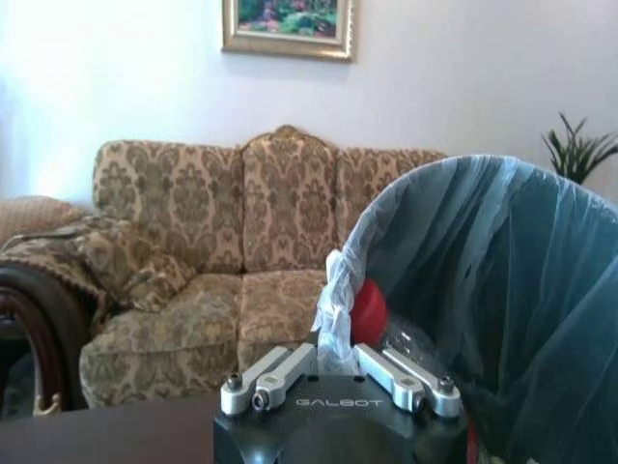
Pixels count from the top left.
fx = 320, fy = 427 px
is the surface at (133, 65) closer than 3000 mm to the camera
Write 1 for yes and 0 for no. 1
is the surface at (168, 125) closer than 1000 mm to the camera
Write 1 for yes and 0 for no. 0
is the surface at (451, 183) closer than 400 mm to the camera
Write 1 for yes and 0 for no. 1
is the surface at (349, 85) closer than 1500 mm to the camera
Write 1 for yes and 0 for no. 0
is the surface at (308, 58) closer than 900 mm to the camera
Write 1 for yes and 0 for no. 0
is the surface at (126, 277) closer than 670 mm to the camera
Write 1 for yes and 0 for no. 0
